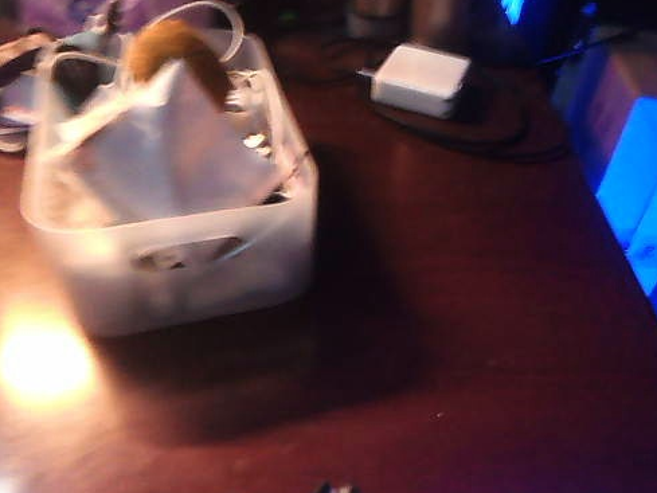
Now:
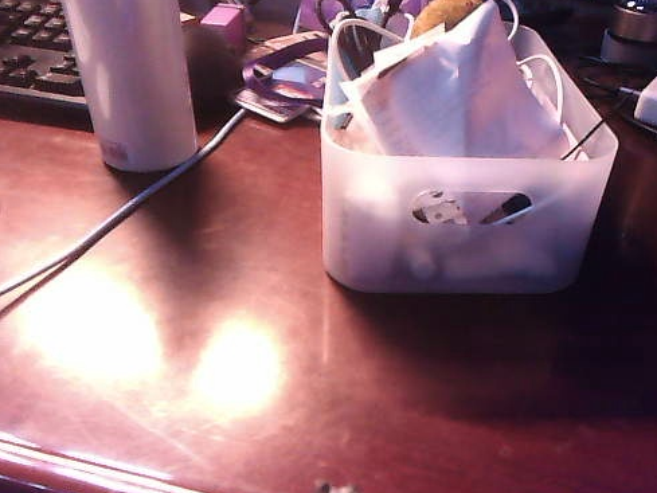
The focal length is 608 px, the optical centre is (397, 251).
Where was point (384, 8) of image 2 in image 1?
[101, 29]
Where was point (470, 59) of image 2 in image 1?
[167, 121]
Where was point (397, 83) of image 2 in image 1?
[100, 150]
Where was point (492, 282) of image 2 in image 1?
[232, 306]
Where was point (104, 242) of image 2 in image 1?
out of view
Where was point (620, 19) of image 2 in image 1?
out of view
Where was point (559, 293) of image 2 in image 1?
[296, 301]
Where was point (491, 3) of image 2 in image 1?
[177, 61]
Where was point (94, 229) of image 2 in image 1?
out of view
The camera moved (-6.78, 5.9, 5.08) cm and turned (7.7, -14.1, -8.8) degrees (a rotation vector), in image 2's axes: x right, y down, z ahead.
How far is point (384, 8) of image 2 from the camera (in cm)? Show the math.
In image 1: (101, 29)
Lens distortion: small
With the camera's turn undone = (101, 29) rotated by (-7.7, 14.1, 8.8) degrees = (303, 104)
Disparity in y = 104 - 8 = 96 px
Pixels from centre = 104 - 251 = -147 px
Depth = (focal length * move down - pixels from centre * move ahead) / disparity = (608 * 5.9 - (-147) * 5.08) / 96 = (3587.2 - (-746.76)) / 96 = 4333.96 / 96 = 45.1 cm
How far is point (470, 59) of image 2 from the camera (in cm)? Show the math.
In image 1: (167, 121)
Lens distortion: small
With the camera's turn undone = (167, 121) rotated by (-7.7, 14.1, 8.8) degrees = (344, 189)
Disparity in y = 189 - 59 = 130 px
Pixels from centre = 189 - 251 = -62 px
Depth = (focal length * move down - pixels from centre * move ahead) / disparity = (608 * 5.9 - (-62) * 5.08) / 130 = (3587.2 - (-314.96)) / 130 = 3902.16 / 130 = 30.0 cm
